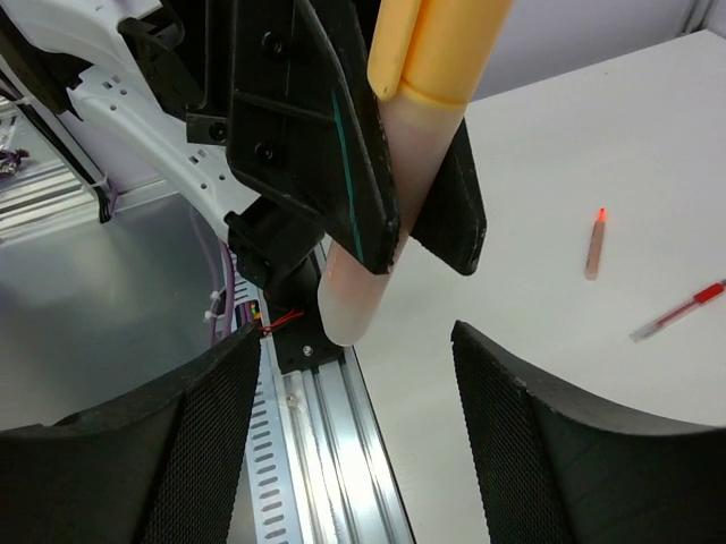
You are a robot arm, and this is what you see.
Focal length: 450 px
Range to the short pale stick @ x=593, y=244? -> 0.50 meters
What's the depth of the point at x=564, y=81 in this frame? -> 0.70 meters
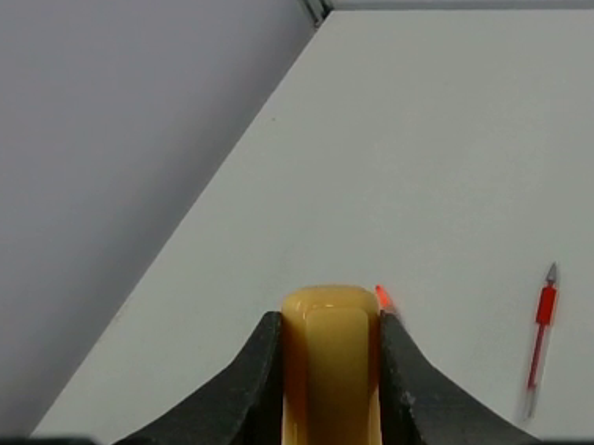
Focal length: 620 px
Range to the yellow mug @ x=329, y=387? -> 0.14 meters
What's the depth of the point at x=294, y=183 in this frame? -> 0.67 meters
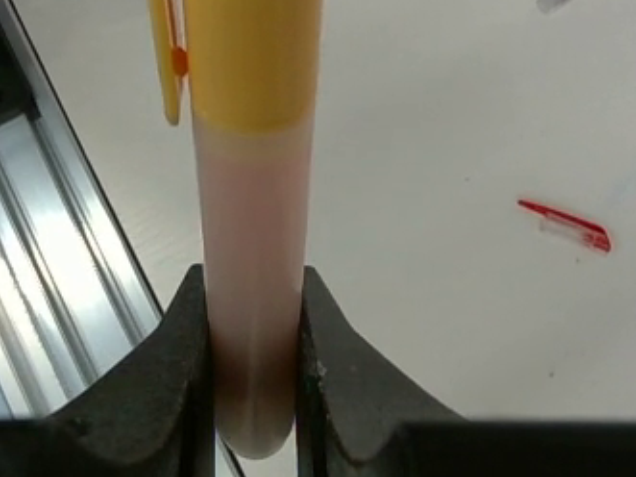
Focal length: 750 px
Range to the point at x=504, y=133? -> 0.41 meters
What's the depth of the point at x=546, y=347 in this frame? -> 0.40 meters
